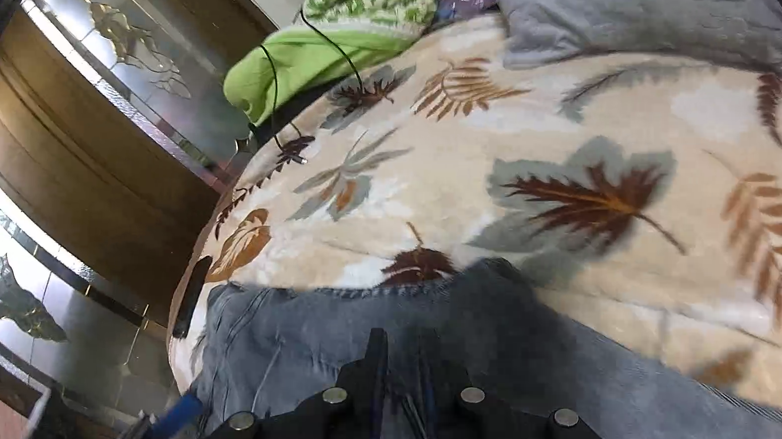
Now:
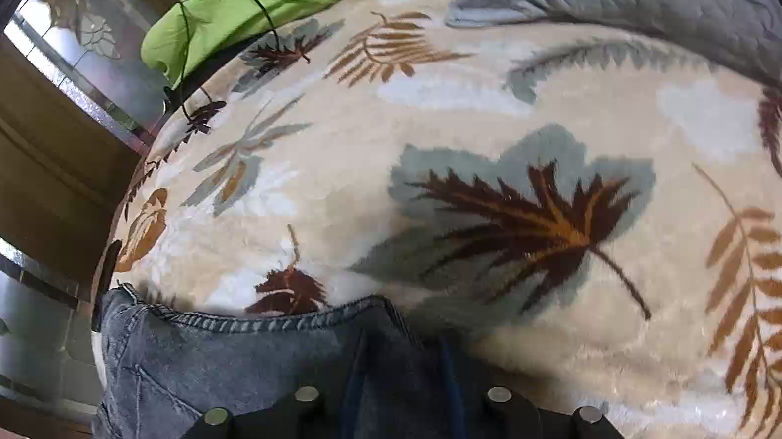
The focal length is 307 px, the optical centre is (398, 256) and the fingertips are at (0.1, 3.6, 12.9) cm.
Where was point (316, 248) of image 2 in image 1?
[436, 234]
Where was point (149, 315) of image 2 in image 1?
[276, 294]
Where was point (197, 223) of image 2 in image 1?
[316, 228]
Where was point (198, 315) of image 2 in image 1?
[336, 287]
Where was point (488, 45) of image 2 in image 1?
[541, 81]
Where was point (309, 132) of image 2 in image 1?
[411, 155]
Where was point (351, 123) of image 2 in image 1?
[446, 147]
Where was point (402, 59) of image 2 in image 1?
[477, 97]
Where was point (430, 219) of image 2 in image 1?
[522, 207]
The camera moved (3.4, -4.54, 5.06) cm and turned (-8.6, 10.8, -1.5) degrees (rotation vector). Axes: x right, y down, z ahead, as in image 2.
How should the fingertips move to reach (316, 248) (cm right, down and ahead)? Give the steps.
Match in image 1: (436, 234)
Lens distortion: small
Corrected for the turn = (436, 234) rotated by (8.6, -10.8, 1.5) degrees = (379, 187)
Parallax in x = 379 - 316 = 63 px
Pixels from centre = 379 - 398 = -19 px
Depth = (focal length * move right - pixels from centre * move ahead) / parallax = (307 * 3.4 - (-19) * 5.06) / 63 = (1043.8 - (-96.14)) / 63 = 1139.94 / 63 = 18.1 cm
Right of the camera ≈ -5.0 cm
Down from the camera ≈ -0.5 cm
From the fingertips = (right, down, depth) - fingertips = (-5.0, -0.5, 18.1) - (0.1, 3.6, 12.9) = (-5.1, -4.1, 5.2) cm
Between the fingers? no
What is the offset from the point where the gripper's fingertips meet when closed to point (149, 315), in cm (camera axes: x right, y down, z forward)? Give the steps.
Match in image 1: (276, 294)
Lens distortion: too large to triangulate
Depth ≈ 14.8 cm
Right of the camera ≈ -16.3 cm
Down from the camera ≈ 3.9 cm
From the fingertips = (right, down, depth) - fingertips = (-16.3, 3.9, 14.8) - (0.1, 3.6, 12.9) = (-16.4, 0.3, 1.9) cm
Between the fingers? no
